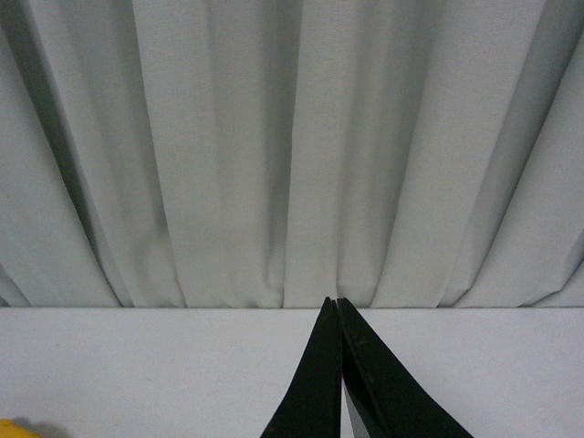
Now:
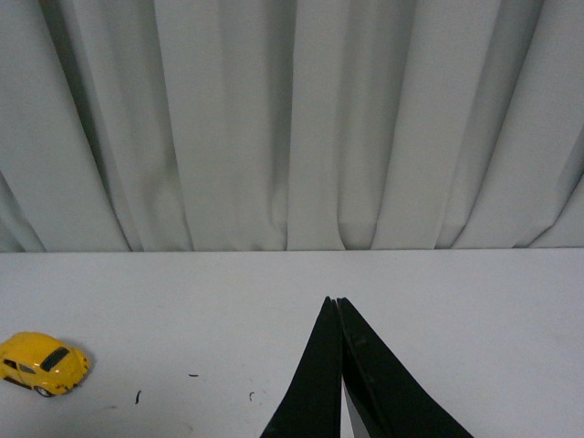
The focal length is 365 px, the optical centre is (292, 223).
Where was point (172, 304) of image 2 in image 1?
[163, 374]
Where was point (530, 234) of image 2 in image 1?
[536, 295]
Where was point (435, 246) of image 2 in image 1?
[438, 305]
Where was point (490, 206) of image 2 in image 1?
[497, 271]
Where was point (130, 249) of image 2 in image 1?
[120, 305]
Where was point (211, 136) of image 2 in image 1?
[203, 205]
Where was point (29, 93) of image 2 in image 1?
[7, 160]
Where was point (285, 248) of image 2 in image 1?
[281, 306]
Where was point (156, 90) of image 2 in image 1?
[145, 158]
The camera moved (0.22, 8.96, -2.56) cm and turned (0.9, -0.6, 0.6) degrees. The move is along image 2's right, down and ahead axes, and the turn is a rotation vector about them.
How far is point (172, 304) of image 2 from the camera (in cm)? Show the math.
Same point in image 1: (163, 374)
Lens distortion: small
Without the rotation = (163, 374) rotated by (-0.9, 0.6, -0.6) degrees = (168, 382)
Shift in y = 382 - 304 = 78 px
Pixels from centre = 382 - 223 = 159 px
Depth = (focal length * move down - pixels from centre * move ahead) / shift = (365 * 8.96 - 159 * (-2.56)) / 78 = (3270.4 - (-407.04)) / 78 = 3677.44 / 78 = 47.1 cm
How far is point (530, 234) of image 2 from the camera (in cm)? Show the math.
Same point in image 1: (536, 295)
Lens distortion: small
Without the rotation = (536, 295) rotated by (-0.9, 0.6, -0.6) degrees = (543, 299)
Shift in y = 299 - 234 = 65 px
Pixels from centre = 299 - 223 = 76 px
Depth = (focal length * move down - pixels from centre * move ahead) / shift = (365 * 8.96 - 76 * (-2.56)) / 65 = (3270.4 - (-194.56)) / 65 = 3464.96 / 65 = 53.3 cm
